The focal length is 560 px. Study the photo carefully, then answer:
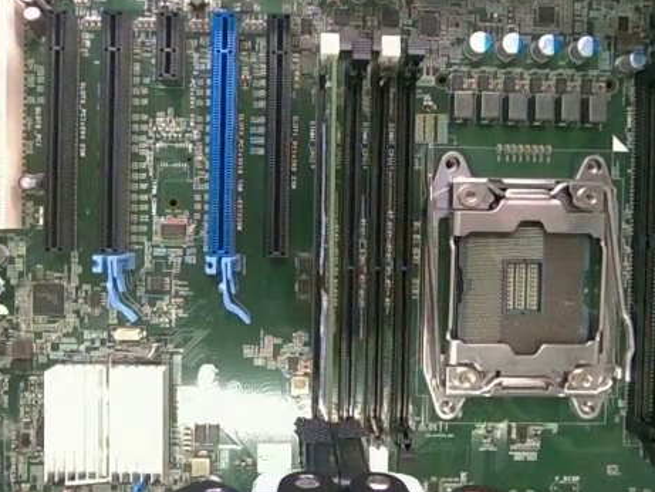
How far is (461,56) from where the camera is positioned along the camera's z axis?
217 mm

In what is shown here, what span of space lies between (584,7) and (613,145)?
55 millimetres

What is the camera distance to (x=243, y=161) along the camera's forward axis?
0.213 metres

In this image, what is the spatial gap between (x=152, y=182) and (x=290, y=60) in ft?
0.230

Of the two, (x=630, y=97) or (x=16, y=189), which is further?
(x=630, y=97)

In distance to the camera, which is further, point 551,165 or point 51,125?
point 551,165

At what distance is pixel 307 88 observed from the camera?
21.3cm

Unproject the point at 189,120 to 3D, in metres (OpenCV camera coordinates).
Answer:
(-0.053, -0.048, 0.211)

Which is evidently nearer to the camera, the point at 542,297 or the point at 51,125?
the point at 51,125

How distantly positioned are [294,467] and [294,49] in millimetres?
161

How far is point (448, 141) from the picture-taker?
0.218 m

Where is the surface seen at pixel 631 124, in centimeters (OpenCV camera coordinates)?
(12.0, -4.8, 22.3)

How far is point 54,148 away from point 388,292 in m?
0.137

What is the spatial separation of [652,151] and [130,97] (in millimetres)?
203

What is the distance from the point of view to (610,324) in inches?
8.76

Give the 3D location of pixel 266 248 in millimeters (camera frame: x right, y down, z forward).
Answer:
(-23, 1, 211)

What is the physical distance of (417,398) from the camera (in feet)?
0.726

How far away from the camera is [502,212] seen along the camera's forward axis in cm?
21.2

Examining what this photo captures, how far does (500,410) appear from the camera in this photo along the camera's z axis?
0.224 metres

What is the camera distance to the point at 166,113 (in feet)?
0.690

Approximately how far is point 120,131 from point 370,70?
3.84 inches
